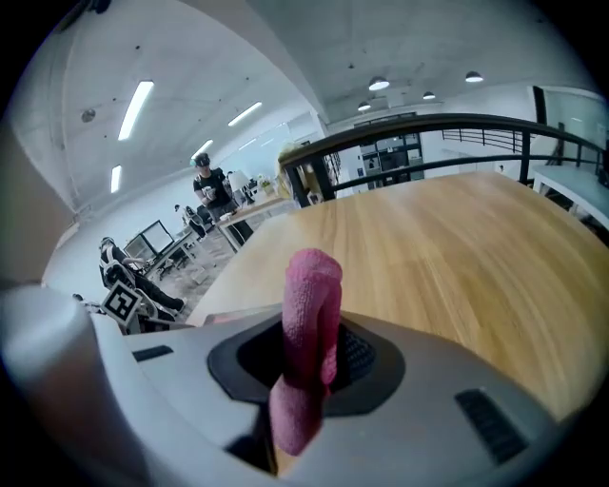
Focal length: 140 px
[request] Depth of the surface at <436, 248> from the viewer?
[reply] Close to 0.218 meters.
[request] Of the surface at <275, 321> and the surface at <340, 107>, which sits deeper in the scene?
[reply] the surface at <340, 107>
[request] Can you estimate how far the surface at <436, 248> is from the surface at <425, 155>?
[reply] Around 7.554 meters, point to point.
[request] Depth difference? the surface at <425, 155> vs. the surface at <281, 288>.
[reply] About 4.418 meters.
[request] From where this photo was taken, how far away is the surface at <382, 323>?
[reply] I'd estimate 0.077 meters.
